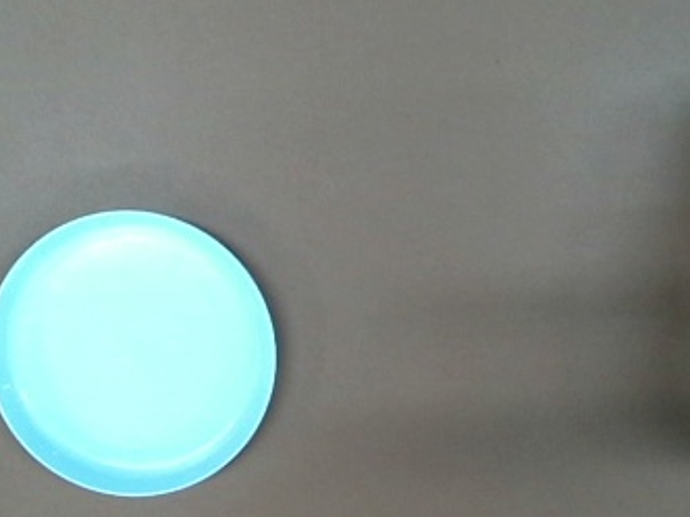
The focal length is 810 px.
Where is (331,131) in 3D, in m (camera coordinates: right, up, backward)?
(-0.009, 0.079, -0.523)

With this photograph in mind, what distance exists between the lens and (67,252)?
20.07 inches

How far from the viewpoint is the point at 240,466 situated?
53.0cm

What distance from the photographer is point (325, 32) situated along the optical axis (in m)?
0.520

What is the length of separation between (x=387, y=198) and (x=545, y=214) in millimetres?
103

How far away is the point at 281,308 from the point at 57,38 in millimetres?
220

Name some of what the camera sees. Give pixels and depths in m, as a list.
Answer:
- empty light-blue plate (134, 351): 0.519 m

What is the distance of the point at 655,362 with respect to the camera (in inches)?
21.30

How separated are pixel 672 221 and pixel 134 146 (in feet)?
1.148

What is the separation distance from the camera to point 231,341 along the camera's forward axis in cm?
52.0

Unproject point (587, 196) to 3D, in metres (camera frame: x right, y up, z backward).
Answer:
(0.155, 0.039, -0.534)

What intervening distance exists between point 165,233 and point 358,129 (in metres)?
0.139

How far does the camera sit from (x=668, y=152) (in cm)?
53.5

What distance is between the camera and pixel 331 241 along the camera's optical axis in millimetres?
527

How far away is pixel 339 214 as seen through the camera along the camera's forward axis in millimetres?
526
